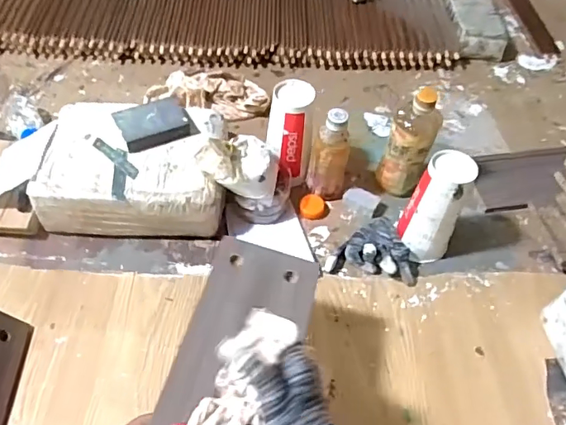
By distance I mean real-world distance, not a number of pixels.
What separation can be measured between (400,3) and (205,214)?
2.410ft

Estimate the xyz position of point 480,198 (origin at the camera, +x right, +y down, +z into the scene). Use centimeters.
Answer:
(34.1, -2.5, 84.9)

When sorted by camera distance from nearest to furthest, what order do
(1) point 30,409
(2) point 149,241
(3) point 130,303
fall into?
(1) point 30,409, (3) point 130,303, (2) point 149,241

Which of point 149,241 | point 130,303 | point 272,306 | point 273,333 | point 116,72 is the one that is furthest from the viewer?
point 116,72

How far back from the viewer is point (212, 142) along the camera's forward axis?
0.67m

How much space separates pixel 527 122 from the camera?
974mm

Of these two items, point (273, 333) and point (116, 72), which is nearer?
point (273, 333)

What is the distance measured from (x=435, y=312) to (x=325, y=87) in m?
0.55

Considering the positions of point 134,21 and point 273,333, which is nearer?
point 273,333

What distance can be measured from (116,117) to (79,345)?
0.33m

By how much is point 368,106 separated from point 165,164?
46.5cm

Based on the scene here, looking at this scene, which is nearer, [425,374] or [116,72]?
[425,374]

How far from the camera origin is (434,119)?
2.473ft

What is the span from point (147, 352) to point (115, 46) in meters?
0.67

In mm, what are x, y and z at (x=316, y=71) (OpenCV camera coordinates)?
(72, -299, 1042)

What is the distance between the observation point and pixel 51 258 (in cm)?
73.0

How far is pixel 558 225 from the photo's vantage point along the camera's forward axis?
29.50 inches

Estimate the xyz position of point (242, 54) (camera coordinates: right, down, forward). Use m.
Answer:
(-0.084, -0.329, 1.020)

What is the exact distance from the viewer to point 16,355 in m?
0.62

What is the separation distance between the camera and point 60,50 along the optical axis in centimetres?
100.7

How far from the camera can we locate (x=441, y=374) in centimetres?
64.5

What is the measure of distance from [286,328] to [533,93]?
895 millimetres

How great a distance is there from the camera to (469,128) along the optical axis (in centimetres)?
96.2
